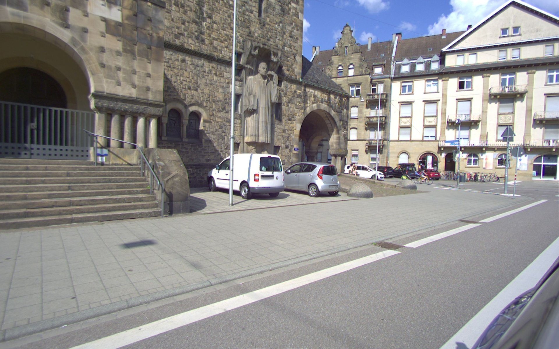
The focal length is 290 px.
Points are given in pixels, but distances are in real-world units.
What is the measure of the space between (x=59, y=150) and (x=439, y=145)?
153 feet

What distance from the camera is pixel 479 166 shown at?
4138cm

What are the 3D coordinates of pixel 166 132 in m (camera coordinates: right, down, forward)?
(-5.45, -1.88, 14.43)

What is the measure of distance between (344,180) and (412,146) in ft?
99.8

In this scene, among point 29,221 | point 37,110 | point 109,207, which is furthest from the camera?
point 37,110

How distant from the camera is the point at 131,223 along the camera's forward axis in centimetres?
684

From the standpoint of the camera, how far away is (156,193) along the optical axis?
8368mm

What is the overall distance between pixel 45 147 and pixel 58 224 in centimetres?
393

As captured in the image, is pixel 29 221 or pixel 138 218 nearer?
pixel 29 221

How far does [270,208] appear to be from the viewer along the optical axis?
975 cm

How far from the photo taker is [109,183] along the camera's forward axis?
8234 millimetres

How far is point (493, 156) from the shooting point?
133 feet

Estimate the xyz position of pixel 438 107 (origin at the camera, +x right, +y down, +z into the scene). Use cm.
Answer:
(2458, -924, 4379)

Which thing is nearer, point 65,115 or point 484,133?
point 65,115

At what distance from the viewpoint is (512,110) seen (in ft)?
131

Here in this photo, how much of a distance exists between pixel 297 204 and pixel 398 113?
41113mm

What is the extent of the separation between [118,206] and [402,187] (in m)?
17.6

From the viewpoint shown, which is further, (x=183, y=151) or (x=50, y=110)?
(x=183, y=151)

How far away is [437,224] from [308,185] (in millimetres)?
6200

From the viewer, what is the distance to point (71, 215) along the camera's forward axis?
674cm

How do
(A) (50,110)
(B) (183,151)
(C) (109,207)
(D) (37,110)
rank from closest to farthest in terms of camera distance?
(C) (109,207) → (D) (37,110) → (A) (50,110) → (B) (183,151)

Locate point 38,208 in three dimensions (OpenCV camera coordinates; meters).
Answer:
(-5.41, 0.83, 6.59)

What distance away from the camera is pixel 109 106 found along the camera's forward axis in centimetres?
929
